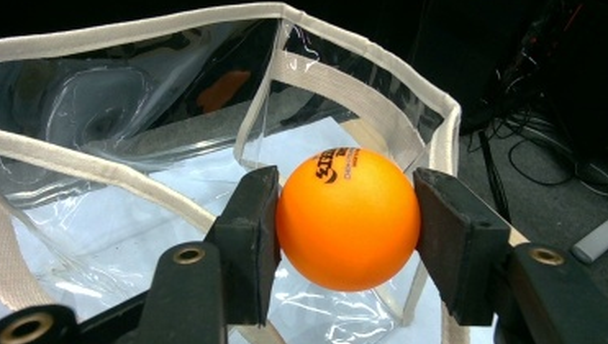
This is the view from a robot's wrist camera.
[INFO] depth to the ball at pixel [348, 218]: 85 mm
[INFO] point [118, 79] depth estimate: 223 mm
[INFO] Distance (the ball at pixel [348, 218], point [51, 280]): 313 mm
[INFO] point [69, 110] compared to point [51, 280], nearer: point [69, 110]
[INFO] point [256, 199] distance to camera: 85 mm
